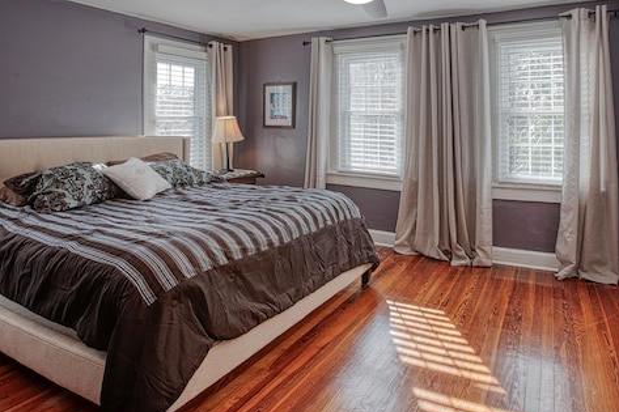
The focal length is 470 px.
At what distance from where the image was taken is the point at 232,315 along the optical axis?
2.17 meters

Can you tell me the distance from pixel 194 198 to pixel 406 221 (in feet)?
7.34

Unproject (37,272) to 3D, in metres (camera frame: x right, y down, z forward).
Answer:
(-1.24, 0.30, 2.17)

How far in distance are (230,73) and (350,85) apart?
1477mm

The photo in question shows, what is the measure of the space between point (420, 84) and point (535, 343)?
264cm

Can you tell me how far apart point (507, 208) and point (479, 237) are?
0.39m

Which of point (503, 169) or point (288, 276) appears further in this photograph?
point (503, 169)

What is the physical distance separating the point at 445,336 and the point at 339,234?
0.95m

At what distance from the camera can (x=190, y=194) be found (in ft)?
12.1

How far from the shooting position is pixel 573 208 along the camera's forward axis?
3939 millimetres

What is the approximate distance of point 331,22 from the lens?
4824mm

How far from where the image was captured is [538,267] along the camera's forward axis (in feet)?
14.1

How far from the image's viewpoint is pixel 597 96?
379 cm

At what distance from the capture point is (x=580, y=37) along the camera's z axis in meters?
3.78

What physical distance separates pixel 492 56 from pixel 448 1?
0.68 m

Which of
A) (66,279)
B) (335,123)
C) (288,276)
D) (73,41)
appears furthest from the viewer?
(335,123)

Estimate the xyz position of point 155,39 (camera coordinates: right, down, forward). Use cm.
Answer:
(-158, -170, 473)

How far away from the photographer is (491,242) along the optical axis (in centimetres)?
438

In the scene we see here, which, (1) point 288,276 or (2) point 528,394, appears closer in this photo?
(2) point 528,394

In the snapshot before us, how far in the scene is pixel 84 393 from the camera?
199 centimetres

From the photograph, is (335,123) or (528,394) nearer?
(528,394)

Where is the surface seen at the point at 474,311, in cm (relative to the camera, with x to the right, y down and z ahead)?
(115, 73, 329)

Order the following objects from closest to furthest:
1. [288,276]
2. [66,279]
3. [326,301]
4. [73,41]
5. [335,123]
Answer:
[66,279] < [288,276] < [326,301] < [73,41] < [335,123]
